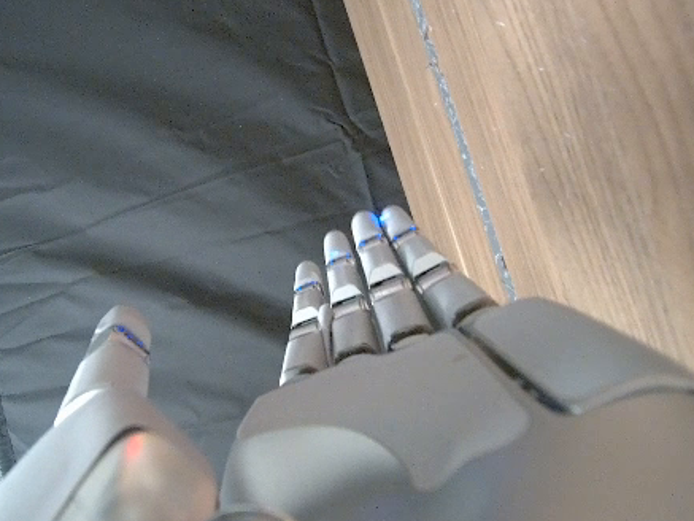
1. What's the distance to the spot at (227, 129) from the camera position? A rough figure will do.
61 cm
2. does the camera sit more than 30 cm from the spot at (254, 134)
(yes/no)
Yes
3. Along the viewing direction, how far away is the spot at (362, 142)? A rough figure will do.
61 cm
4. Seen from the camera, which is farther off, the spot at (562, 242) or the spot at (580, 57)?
The spot at (562, 242)
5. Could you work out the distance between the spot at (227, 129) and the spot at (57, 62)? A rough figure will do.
36 cm
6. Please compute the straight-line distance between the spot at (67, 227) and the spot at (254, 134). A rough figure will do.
39 cm
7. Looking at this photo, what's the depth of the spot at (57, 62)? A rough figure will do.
61 cm
